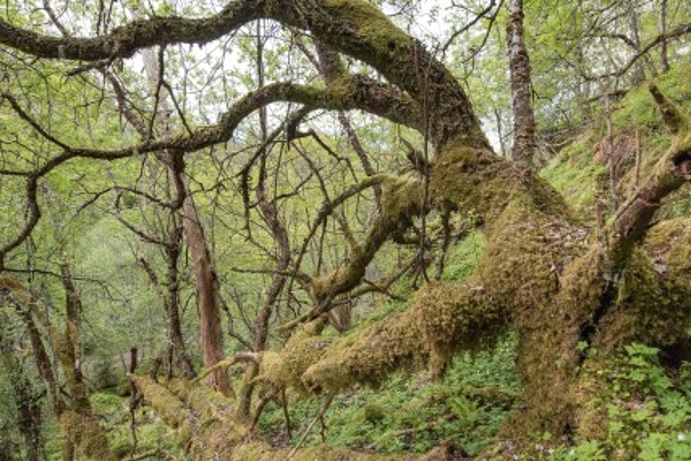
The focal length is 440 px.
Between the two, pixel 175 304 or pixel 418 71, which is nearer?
pixel 418 71

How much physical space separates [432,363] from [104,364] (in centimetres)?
2077

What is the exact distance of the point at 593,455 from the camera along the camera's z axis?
1921mm

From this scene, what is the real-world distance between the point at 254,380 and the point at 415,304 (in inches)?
83.6

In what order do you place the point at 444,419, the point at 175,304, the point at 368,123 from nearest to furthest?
the point at 444,419, the point at 175,304, the point at 368,123

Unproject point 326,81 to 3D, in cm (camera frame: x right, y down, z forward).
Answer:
(-17, -134, 404)

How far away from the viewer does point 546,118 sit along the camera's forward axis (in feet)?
49.4

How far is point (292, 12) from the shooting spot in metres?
3.42

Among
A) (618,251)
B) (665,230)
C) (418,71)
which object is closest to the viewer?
(618,251)

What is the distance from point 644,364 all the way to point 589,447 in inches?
19.5

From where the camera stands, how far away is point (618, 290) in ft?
7.03

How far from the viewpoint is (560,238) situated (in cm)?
272

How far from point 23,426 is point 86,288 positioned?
710 cm

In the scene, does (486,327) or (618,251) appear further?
(486,327)

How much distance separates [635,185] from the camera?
178 centimetres

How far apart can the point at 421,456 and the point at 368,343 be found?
83 cm

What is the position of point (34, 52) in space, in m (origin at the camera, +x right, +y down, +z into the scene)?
(-2.22, -1.27, 3.22)

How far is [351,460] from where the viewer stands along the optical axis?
3295 millimetres

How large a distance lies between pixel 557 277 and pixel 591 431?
2.75ft

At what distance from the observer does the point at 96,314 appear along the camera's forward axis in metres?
16.5

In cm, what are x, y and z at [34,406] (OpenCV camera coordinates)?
(-644, 367, 910)

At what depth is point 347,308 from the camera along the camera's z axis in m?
10.2

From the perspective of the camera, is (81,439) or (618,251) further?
(81,439)
